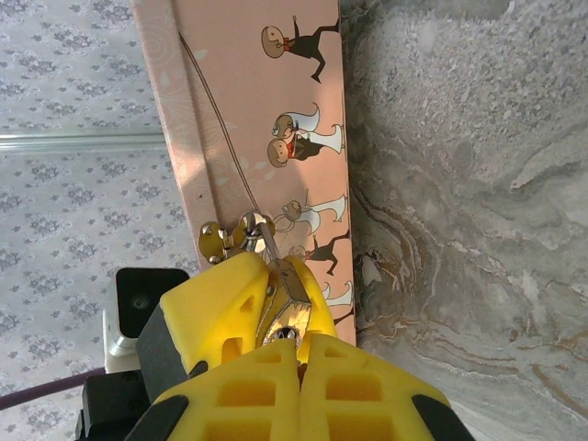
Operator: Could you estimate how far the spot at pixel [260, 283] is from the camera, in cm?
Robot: 11.7cm
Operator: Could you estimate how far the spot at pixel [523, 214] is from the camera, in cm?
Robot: 11.6cm
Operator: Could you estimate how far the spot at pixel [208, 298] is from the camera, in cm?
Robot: 11.7cm
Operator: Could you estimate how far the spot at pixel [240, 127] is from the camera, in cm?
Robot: 15.9cm
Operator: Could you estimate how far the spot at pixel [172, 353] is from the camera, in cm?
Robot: 11.4cm
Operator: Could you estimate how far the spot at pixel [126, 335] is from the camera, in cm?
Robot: 17.1cm
